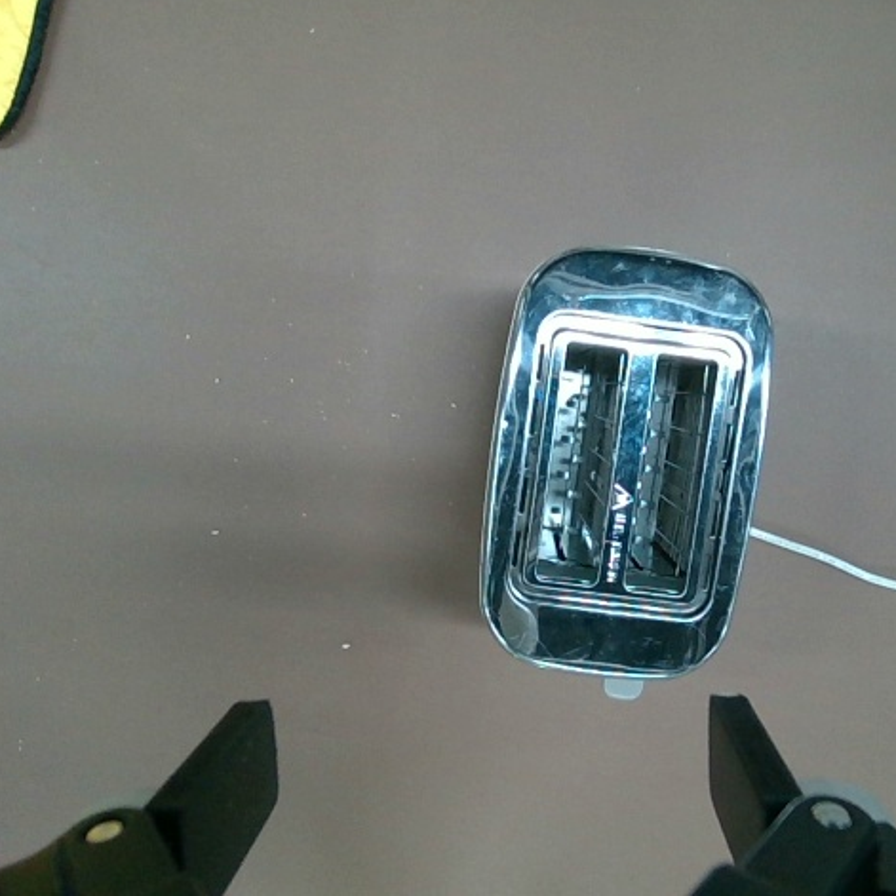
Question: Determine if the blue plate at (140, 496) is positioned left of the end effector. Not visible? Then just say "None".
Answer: None

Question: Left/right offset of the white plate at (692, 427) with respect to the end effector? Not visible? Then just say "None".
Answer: None

